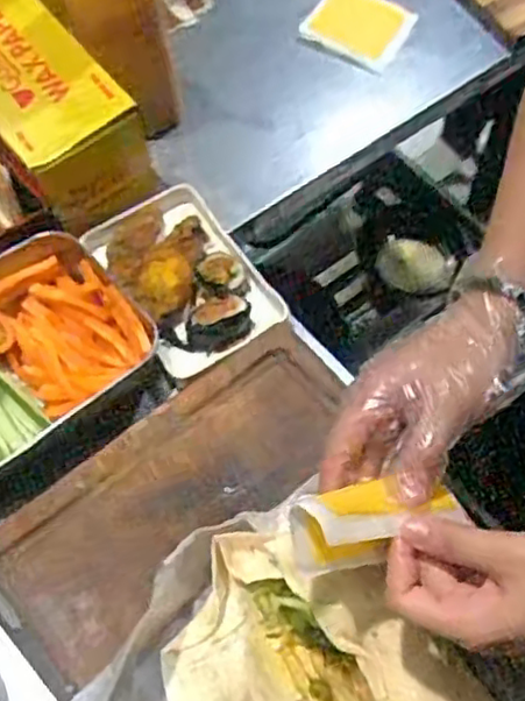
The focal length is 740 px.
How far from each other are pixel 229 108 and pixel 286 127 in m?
0.055

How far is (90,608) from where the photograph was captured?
1.595 ft

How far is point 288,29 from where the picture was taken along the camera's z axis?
0.800 metres

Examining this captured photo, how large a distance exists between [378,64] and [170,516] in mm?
510

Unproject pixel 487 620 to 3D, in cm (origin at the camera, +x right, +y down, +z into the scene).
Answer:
(10.1, 12.1, 31.3)

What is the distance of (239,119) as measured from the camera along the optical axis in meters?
0.744

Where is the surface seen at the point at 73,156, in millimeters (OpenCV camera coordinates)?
(-144, -142, 616)

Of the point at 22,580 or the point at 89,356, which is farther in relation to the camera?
the point at 89,356

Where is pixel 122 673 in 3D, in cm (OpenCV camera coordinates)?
(-8.8, 20.3, 44.1)

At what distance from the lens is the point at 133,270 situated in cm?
63.7

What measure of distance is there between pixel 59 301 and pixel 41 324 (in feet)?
0.078

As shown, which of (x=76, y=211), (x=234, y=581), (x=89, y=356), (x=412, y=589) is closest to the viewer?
(x=412, y=589)

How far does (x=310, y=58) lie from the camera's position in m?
0.782

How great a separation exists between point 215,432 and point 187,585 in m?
0.116

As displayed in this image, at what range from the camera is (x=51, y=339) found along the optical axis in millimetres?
607

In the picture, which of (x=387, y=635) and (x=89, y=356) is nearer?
(x=387, y=635)

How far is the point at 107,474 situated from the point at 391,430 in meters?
0.224

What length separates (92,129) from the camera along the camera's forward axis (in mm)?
608

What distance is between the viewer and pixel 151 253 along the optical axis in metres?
0.647

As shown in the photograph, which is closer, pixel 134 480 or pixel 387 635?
pixel 387 635

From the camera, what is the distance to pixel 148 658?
45.0 cm

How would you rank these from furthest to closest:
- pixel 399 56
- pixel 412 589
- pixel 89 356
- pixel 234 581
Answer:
pixel 399 56
pixel 89 356
pixel 234 581
pixel 412 589

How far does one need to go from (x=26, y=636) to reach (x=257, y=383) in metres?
0.240
